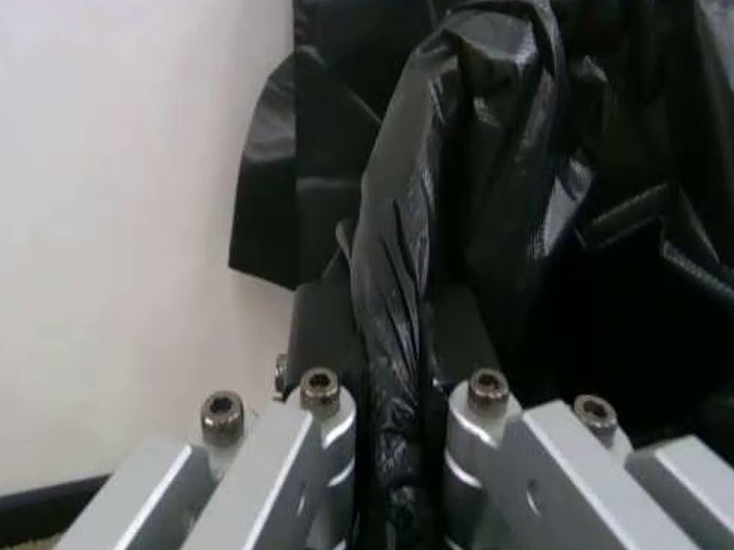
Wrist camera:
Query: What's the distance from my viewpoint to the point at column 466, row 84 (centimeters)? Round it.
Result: It's about 13 cm away.
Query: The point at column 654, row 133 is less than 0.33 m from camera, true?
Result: yes
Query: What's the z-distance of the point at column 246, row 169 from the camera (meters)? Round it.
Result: That's 0.34 m.
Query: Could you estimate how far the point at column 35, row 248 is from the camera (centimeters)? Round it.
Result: 34 cm.
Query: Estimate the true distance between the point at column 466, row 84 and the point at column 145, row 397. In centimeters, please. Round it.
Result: Roughly 41 cm in a straight line.
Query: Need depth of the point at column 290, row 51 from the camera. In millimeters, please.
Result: Somewhere near 340 mm.
